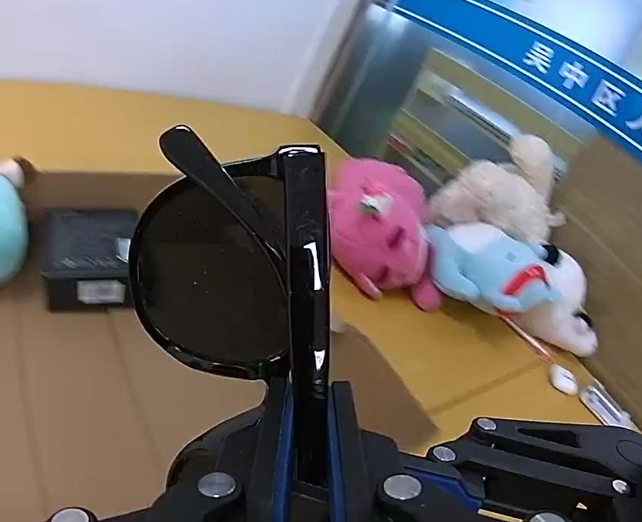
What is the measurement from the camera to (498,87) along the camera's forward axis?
807mm

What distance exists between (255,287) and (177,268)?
0.086 ft

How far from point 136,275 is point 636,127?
76.5cm

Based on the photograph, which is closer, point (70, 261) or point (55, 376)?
point (55, 376)

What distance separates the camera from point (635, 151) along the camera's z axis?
621mm

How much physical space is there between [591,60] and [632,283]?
37.6 centimetres

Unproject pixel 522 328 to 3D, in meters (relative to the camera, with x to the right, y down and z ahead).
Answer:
(0.312, 0.104, 0.682)

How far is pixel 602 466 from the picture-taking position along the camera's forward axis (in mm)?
130

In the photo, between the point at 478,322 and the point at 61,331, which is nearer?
the point at 61,331

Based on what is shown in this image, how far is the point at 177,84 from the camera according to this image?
882 mm

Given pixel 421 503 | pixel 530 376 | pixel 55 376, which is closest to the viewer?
pixel 421 503

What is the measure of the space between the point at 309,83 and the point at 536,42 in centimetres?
53.0

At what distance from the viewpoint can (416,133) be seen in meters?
0.97

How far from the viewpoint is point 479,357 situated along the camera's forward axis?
587mm

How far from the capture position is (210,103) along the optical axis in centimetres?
93.4

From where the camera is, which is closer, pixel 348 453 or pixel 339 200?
pixel 348 453

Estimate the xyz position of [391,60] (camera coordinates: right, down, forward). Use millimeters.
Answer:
(160, -453, 998)

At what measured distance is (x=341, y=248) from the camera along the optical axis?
57.6 centimetres

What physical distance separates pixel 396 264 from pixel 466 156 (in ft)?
1.41

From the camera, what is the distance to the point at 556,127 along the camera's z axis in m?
0.73

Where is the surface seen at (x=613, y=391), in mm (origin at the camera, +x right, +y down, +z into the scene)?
(492, 216, 665)

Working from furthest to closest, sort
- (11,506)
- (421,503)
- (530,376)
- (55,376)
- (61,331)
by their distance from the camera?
(530,376), (61,331), (55,376), (11,506), (421,503)

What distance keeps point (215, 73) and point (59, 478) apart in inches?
33.53
